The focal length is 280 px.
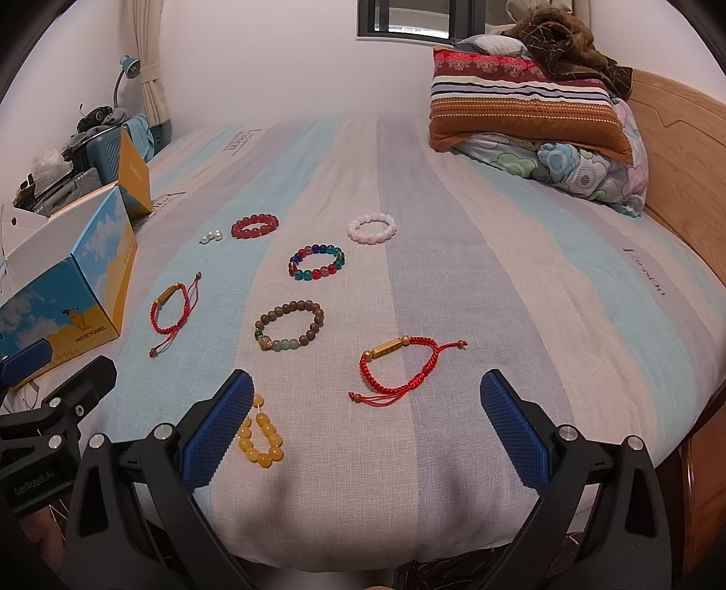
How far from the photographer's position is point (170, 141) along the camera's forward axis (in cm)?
101.6

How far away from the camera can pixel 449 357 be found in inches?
9.15

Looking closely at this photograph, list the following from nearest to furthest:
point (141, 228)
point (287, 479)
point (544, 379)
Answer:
point (287, 479), point (544, 379), point (141, 228)

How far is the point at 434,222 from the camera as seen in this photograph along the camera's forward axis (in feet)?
1.345

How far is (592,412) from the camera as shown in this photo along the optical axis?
0.588 feet

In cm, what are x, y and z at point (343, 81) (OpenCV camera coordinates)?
(-11.6, -93.1, 94.4)

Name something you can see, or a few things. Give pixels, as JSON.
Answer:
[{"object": "yellow bead bracelet", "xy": [263, 438]}]

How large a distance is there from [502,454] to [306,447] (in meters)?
0.143

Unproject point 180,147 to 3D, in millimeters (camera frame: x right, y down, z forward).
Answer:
(-818, -640, 871)

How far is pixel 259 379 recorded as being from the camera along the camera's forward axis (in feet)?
0.691

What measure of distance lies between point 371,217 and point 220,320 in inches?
9.94

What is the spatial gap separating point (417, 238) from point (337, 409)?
256mm

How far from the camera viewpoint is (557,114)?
525mm

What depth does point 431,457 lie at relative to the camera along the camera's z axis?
17.0 centimetres

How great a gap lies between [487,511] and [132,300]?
17.00 inches

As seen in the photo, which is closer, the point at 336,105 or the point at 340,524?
the point at 340,524

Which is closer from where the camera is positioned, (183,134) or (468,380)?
(468,380)

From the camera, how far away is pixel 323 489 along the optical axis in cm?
15.2
